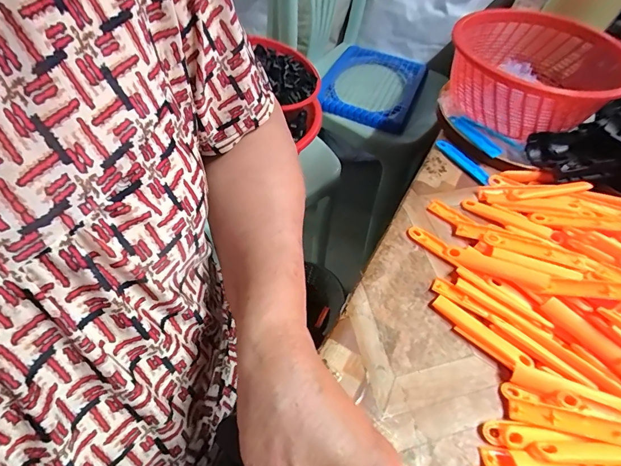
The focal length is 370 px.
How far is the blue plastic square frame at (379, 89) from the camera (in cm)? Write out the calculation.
Edges: (322, 77), (411, 106)
Physical size ≈ 25.1 cm
Size in pixels = √((411 − 322)² + (106 − 77)²) = 94 px
Depth = focal length × physical size / size in pixels = 370 × 25.1 / 94 = 98.8 cm
